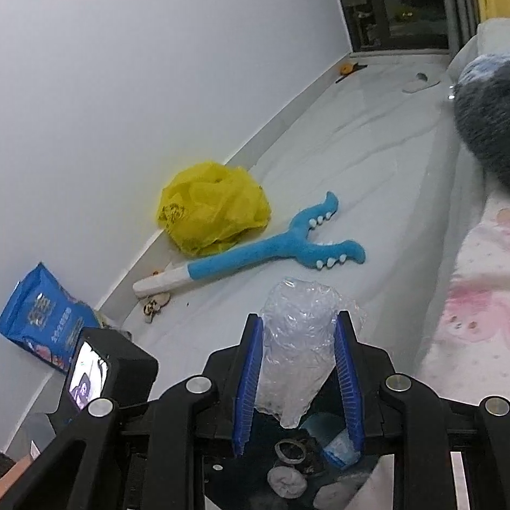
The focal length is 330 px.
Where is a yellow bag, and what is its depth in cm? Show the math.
Position in the image: (210, 204)
Endpoints: (167, 232), (254, 181)
Size in pixels = sqrt((254 - 167)**2 + (232 - 181)**2) = 101 px
True size ~ 30.8 cm
Depth = focal length * true size / size in pixels = 330 * 30.8 / 101 = 100.6 cm
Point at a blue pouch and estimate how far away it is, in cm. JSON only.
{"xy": [42, 318], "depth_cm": 60.8}
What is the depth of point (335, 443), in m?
0.497
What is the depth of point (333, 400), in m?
0.507
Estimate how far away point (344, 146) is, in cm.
125.2
